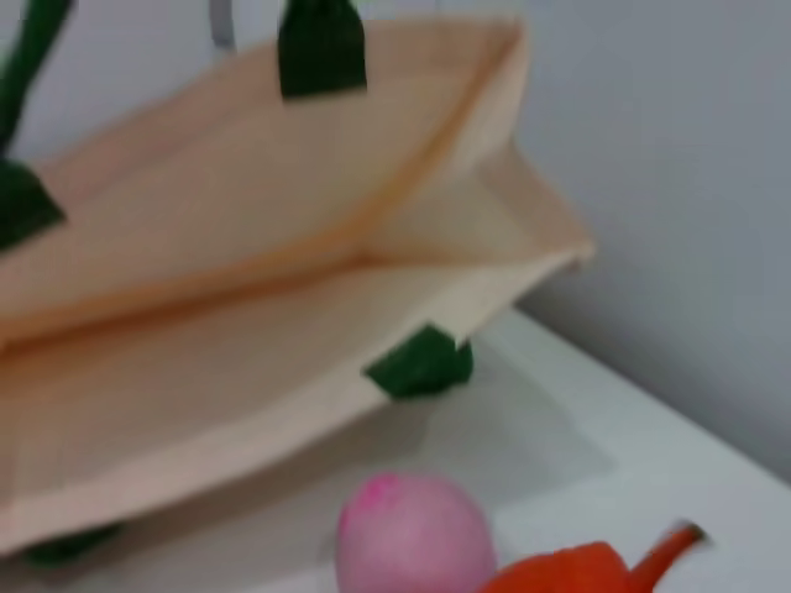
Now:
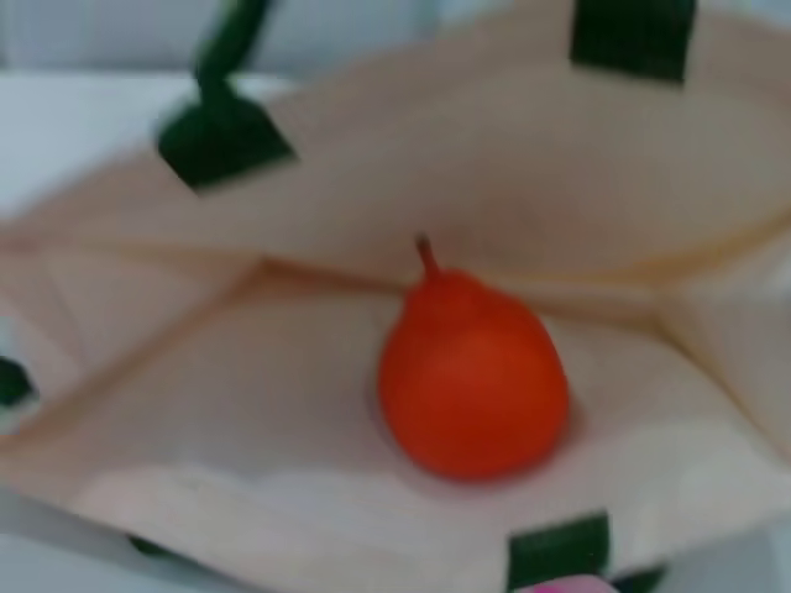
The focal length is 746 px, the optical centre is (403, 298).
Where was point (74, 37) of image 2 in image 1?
out of view
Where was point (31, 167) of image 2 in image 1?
out of view
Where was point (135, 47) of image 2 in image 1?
out of view
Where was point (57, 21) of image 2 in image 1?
out of view
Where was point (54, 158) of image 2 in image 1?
out of view
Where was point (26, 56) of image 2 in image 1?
out of view
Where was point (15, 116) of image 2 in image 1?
out of view
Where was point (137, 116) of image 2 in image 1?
out of view
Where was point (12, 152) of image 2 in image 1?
out of view
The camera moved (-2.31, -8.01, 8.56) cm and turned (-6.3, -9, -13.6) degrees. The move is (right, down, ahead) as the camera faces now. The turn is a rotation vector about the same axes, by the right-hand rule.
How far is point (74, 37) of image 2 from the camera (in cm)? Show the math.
Same point in image 1: out of view, so can't triangulate
Depth by eye ≈ 66.9 cm
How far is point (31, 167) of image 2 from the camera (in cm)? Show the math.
Same point in image 1: out of view, so can't triangulate
Depth by eye ≈ 53.5 cm
